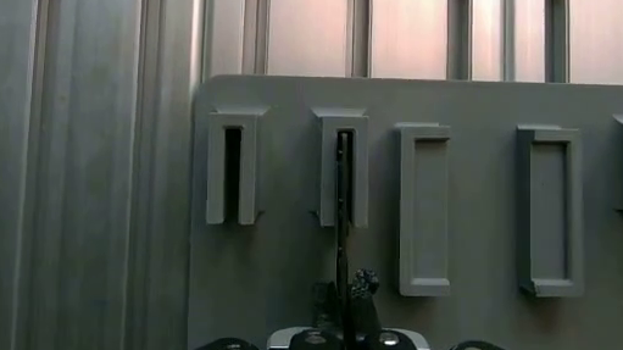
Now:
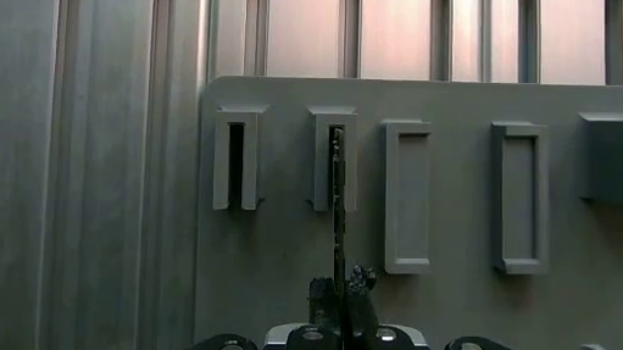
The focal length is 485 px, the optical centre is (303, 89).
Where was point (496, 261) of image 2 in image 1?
[524, 282]
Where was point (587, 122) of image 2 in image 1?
[622, 126]
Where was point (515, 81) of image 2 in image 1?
[541, 80]
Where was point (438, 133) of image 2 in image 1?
[458, 138]
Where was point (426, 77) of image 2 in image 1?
[443, 76]
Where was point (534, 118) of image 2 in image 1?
[564, 122]
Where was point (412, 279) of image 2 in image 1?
[430, 303]
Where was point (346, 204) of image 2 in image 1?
[356, 217]
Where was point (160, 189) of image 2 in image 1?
[149, 200]
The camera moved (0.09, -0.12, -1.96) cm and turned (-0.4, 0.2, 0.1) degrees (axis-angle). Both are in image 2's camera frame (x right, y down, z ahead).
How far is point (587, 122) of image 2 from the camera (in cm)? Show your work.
In image 1: (622, 126)
Lens distortion: small
Corrected for the turn = (622, 126) rotated by (0.4, -0.2, -0.1) degrees = (619, 122)
Shift in x = 619 - 587 = 32 px
Pixels from centre = 619 - 303 = 316 px
Depth = (focal length × move right - pixels from centre × move ahead) / shift = (485 × 0.09 - 316 × (-1.96)) / 32 = (43.65 - (-619.36)) / 32 = 663.01 / 32 = 20.7 cm
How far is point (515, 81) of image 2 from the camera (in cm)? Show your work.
In image 1: (541, 80)
Lens distortion: small
Corrected for the turn = (541, 80) rotated by (0.4, -0.2, -0.1) degrees = (539, 76)
Shift in x = 539 - 515 = 24 px
Pixels from centre = 539 - 303 = 236 px
Depth = (focal length × move right - pixels from centre × move ahead) / shift = (485 × 0.09 - 236 × (-1.96)) / 24 = (43.65 - (-462.56)) / 24 = 506.21 / 24 = 21.1 cm
